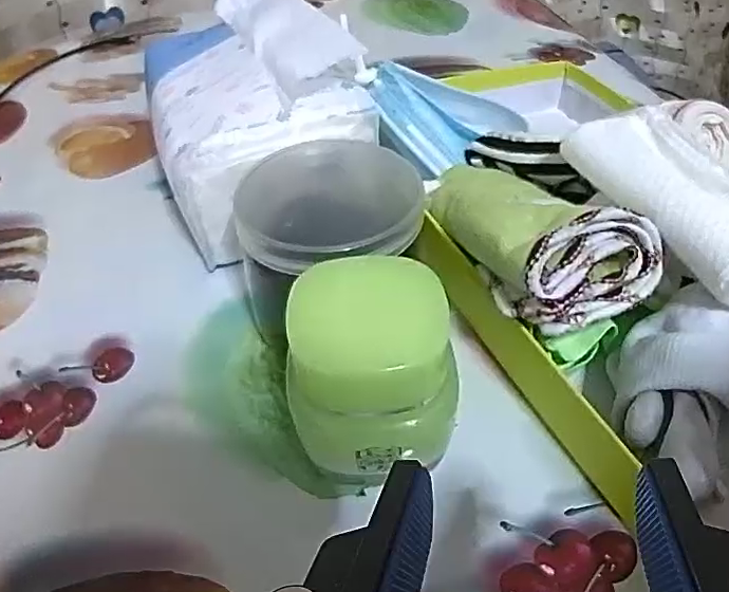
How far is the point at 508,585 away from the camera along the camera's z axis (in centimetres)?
18.4

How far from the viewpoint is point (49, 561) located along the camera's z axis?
192 millimetres

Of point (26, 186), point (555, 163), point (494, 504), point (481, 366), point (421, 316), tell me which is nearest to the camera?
point (421, 316)

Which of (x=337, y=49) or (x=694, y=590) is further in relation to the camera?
(x=337, y=49)

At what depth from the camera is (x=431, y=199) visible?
0.864ft

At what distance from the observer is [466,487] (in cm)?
20.9

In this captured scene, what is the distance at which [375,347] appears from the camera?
177 mm

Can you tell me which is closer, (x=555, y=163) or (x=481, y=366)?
(x=481, y=366)

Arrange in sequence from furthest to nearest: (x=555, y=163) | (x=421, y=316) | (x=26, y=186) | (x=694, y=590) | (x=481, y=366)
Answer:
1. (x=26, y=186)
2. (x=555, y=163)
3. (x=481, y=366)
4. (x=421, y=316)
5. (x=694, y=590)

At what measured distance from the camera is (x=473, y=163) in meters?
0.295

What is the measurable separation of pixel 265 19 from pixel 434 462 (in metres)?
0.221

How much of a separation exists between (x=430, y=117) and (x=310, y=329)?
16.0cm

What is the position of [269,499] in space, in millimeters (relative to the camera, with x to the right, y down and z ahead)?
(-34, 67, 210)

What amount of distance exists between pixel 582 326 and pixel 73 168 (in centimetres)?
30.2

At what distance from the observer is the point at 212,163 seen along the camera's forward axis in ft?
0.827

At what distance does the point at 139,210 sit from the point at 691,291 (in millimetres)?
264

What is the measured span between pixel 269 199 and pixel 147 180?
14.8 cm

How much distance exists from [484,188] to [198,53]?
165 millimetres

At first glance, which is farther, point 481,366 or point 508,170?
point 508,170

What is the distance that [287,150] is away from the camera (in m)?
0.248

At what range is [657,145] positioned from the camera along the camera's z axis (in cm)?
22.8

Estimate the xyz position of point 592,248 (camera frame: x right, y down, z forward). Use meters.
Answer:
(0.072, -0.015, 0.198)

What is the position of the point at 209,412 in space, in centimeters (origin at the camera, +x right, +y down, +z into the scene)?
(-5.9, 4.2, 23.5)
